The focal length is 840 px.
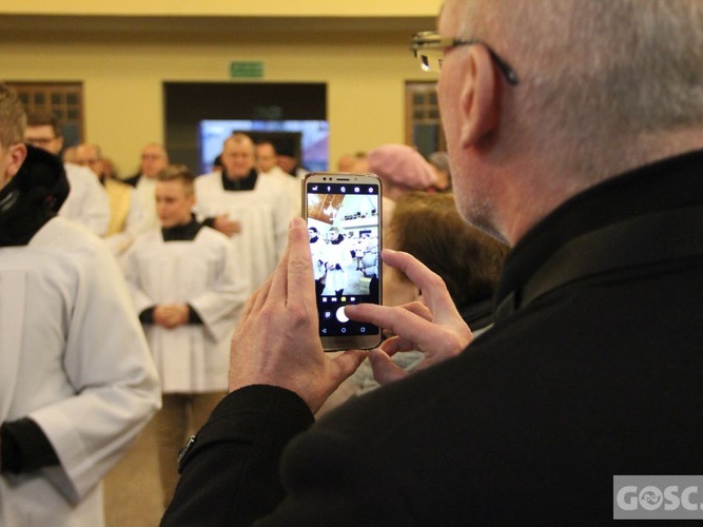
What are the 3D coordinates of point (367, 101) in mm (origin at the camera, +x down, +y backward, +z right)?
(-2033, -10514, 199)

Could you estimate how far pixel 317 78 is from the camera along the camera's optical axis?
10.4m

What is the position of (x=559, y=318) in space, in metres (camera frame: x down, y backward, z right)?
(0.04, -0.66, 0.16)

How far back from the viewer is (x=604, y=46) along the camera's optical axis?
0.73 metres

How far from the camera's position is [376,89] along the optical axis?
412 inches

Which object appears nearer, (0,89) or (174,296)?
(0,89)

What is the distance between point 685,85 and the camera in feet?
2.39

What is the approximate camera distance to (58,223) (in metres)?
2.10

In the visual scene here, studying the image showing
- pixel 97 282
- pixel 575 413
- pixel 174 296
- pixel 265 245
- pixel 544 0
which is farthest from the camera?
pixel 265 245

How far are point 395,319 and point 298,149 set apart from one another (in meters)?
11.8

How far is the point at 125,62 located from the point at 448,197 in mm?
9037

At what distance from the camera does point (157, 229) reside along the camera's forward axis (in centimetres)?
451

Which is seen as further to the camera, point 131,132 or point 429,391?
point 131,132

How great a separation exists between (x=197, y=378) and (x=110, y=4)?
648 cm

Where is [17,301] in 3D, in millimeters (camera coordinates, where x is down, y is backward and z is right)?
(91, -1988, -790)

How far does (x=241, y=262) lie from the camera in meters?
5.92

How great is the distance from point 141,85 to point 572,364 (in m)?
10.3

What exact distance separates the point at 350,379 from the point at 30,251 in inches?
36.3

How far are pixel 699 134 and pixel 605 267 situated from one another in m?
0.17

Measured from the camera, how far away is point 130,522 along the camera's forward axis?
408cm

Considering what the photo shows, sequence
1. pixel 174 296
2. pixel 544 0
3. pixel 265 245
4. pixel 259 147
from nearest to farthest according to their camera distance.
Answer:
pixel 544 0 < pixel 174 296 < pixel 265 245 < pixel 259 147

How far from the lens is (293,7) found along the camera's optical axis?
9397mm

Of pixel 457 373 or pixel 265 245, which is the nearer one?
pixel 457 373
